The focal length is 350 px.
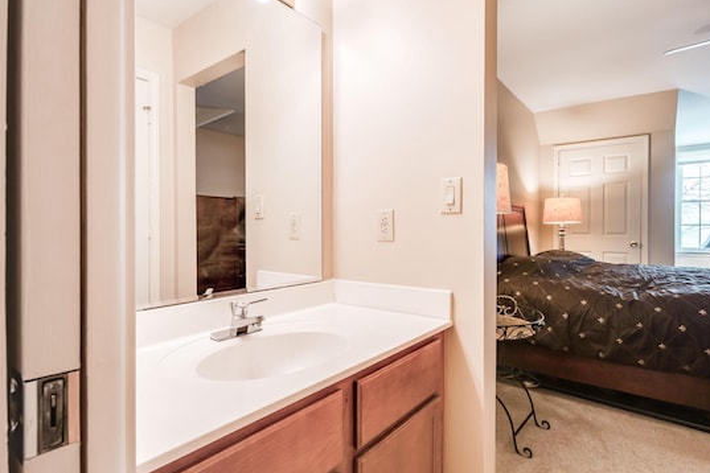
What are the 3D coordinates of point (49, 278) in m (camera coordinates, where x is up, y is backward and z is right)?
(-0.04, -0.36, -0.29)

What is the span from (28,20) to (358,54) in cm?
130

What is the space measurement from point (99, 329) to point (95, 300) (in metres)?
0.03

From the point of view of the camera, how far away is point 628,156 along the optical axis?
13.1 ft

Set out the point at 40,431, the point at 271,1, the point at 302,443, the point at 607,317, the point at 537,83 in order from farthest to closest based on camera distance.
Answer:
the point at 537,83 > the point at 607,317 > the point at 271,1 > the point at 302,443 > the point at 40,431

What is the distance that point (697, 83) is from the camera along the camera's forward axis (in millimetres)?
3321

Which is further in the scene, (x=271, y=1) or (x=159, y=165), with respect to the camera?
(x=271, y=1)

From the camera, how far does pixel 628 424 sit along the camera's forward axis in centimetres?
203

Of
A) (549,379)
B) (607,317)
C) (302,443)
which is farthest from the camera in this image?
(549,379)

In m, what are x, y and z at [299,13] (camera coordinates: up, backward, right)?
(0.92, -1.45, -0.23)

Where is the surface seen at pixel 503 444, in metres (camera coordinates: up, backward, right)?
(-1.12, -1.91, 0.80)

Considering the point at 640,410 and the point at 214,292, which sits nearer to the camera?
the point at 214,292

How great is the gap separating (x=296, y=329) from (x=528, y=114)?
4158 millimetres

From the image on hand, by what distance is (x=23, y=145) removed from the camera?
0.34 metres

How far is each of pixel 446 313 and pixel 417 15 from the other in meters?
1.10

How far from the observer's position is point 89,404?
15.1 inches

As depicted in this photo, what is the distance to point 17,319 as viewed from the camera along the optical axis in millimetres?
347

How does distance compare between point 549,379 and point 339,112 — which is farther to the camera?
point 549,379

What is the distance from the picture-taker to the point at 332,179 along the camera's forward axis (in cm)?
157

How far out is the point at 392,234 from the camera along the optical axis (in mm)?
1383

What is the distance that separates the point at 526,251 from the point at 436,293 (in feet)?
9.89

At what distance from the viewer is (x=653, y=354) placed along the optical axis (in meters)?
1.99

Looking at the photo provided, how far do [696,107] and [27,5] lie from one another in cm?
579
